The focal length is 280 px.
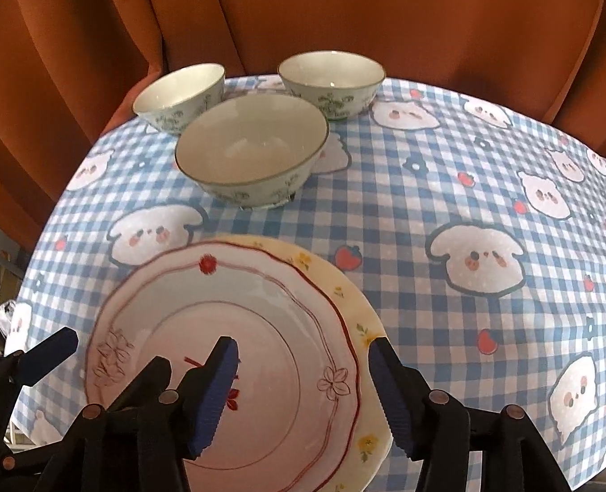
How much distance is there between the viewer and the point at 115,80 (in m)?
0.37

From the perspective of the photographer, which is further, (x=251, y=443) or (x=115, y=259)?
(x=115, y=259)

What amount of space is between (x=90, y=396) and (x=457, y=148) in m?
0.44

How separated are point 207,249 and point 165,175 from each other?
181 mm

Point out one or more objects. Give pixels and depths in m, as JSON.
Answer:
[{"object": "yellow flowered plate", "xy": [358, 320], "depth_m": 0.156}]

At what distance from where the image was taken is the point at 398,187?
10.38 inches

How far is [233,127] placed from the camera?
0.24 meters

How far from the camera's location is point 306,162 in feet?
0.60

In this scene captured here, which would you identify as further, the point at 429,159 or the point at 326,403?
the point at 429,159

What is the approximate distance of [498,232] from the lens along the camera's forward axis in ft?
0.77

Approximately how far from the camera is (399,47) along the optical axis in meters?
0.33

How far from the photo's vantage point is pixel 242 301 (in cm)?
17.2

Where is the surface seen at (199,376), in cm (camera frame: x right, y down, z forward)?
(-3.3, 4.1, 7.6)

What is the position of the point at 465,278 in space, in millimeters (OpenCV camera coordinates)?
(144, 25, 212)

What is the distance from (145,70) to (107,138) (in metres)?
0.17

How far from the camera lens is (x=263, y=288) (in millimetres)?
166

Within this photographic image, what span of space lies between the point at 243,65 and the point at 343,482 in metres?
0.54

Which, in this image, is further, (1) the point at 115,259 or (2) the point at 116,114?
(2) the point at 116,114
